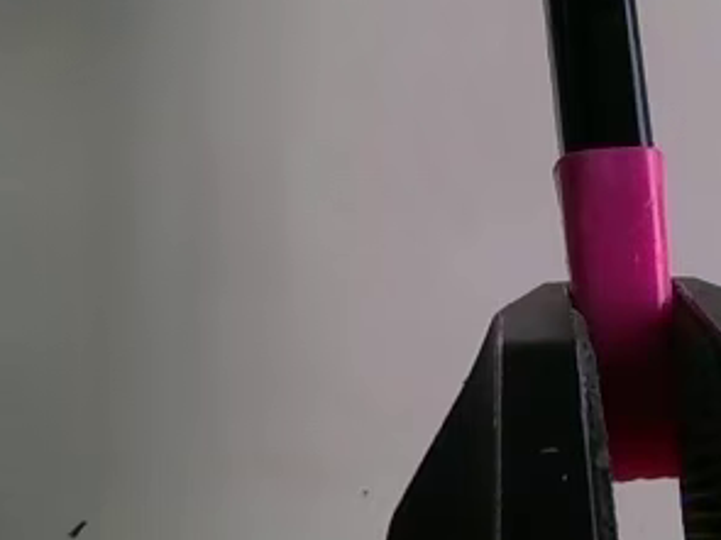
Operator: What's the spatial distance between the cap at [614, 287] and the point at [206, 223] in inches?
Robot: ~3.3 inches
Operator: How far does the camera sit from the point at [578, 111] in inches?
Robot: The point at [578, 111] sits about 3.6 inches away.
Operator: What's the length of the vector from the point at [578, 111] to the point at [636, 431] in inches?
Robot: My estimate is 1.2 inches.
Operator: how far away is the point at [116, 42] from the camera in this shot
In inches, please.
Robot: Depth: 6.5 inches.
Operator: In the actual world, the point at [218, 450] is how far from the point at [612, 389] in inches?
Robot: They're about 2.8 inches apart.
Operator: Which is farther out, the point at [663, 274] or the point at [206, 223]?
Robot: The point at [206, 223], it's more distant.
Operator: what is distance of the cap at [614, 287] to the camera
In inches, please.
Robot: Its depth is about 3.5 inches.
